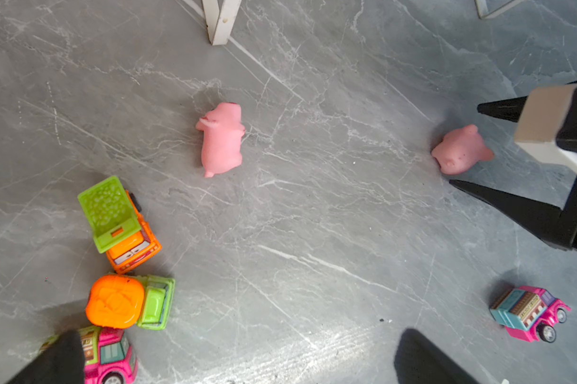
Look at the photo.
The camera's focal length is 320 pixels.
<question>Relative to the gripper's current aim, how far over and up or down is the floor pig at <221, 139>?</question>
<answer>left by 0.5 inches, up by 0.3 inches</answer>
<question>how far do the fingers have to go forward to get to the lone pink truck at <528, 313></question>
<answer>4.7 inches</answer>
<question>hmm, the dump truck at <121, 224>... left of my hand or right?</question>
<answer>left</answer>
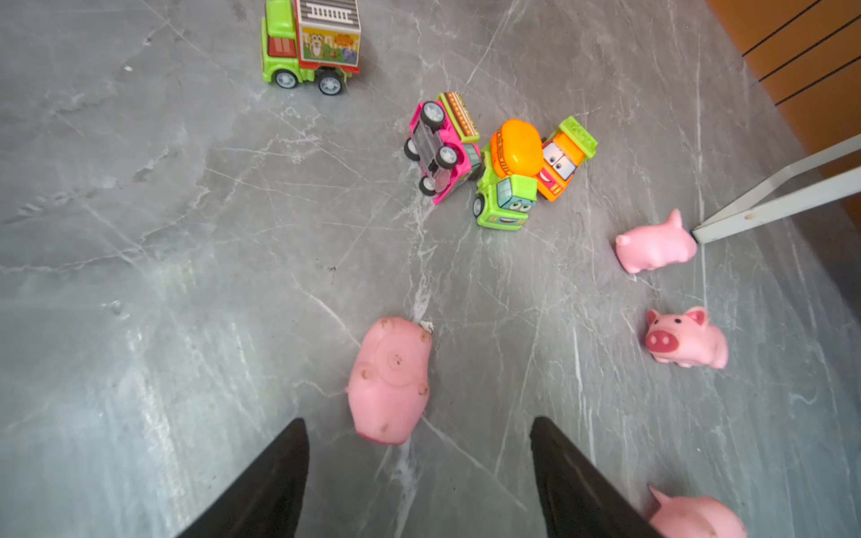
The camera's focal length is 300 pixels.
<question>how far do the fingers have to go forward to get to the belly-up pig</question>
<answer>0.8 inches</answer>
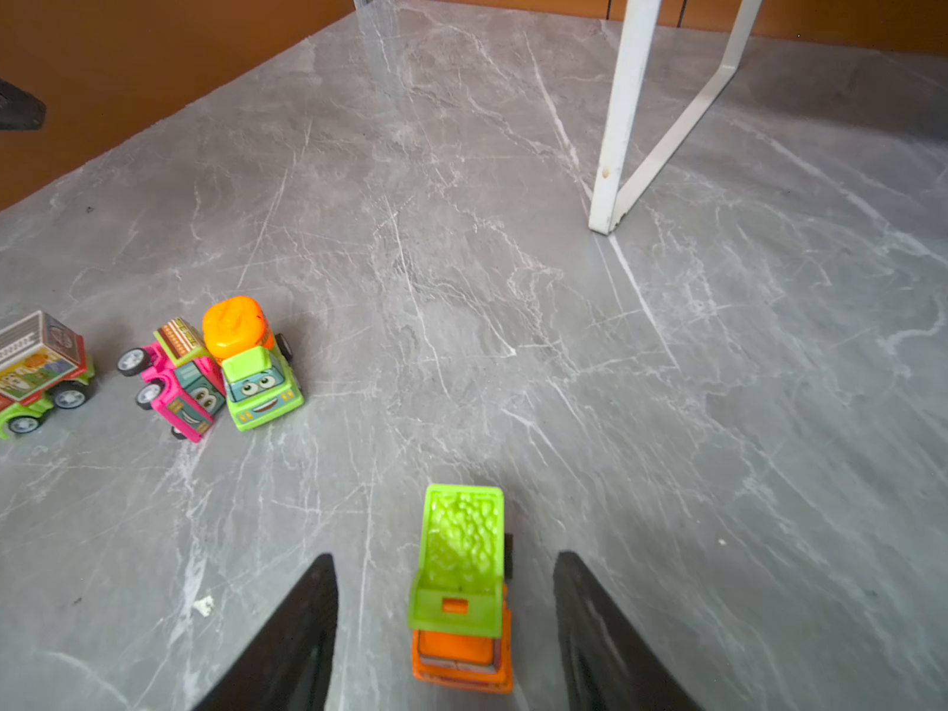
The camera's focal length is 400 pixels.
<question>how far do the fingers have to go forward to get to the orange-and-green dump truck at <460, 585></question>
<answer>0.4 inches</answer>
